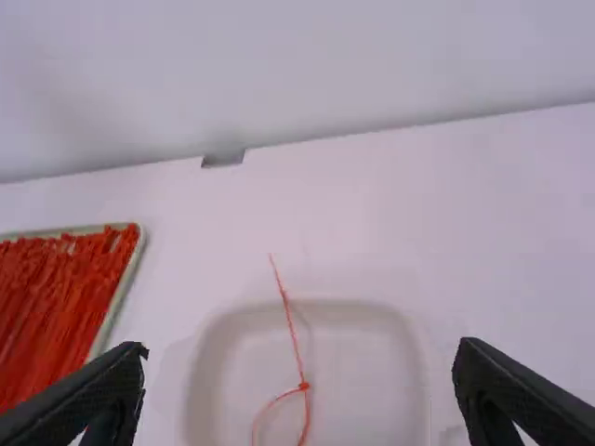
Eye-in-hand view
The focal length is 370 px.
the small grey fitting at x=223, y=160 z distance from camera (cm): 54
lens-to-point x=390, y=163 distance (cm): 46
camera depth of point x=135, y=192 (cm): 53
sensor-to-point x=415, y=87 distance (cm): 47
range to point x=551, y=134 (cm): 43
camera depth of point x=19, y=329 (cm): 40
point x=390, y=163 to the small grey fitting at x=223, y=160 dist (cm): 24
